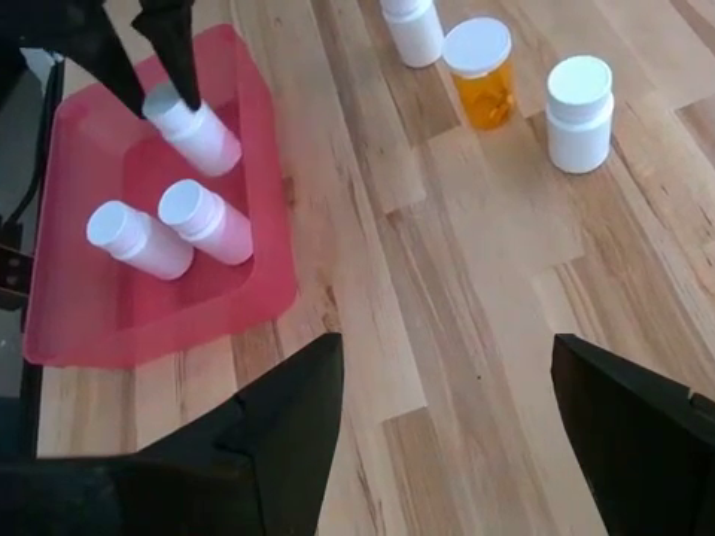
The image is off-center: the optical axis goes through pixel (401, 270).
Operator: What move, in cm along the camera axes (x right, y down, z forward), would bring the gripper's fingertips exactly to the white-capped white bottle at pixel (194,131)?
Robot: [-16.7, -11.8, 24.0]
